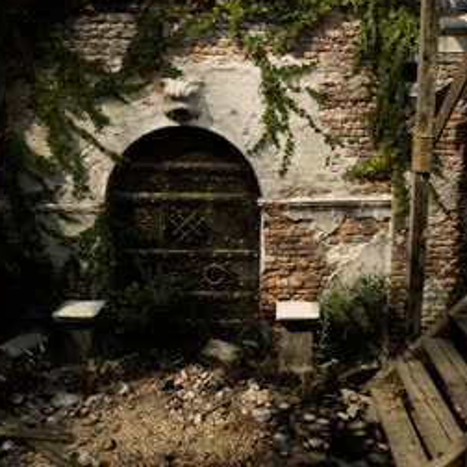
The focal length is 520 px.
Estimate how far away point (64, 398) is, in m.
4.746
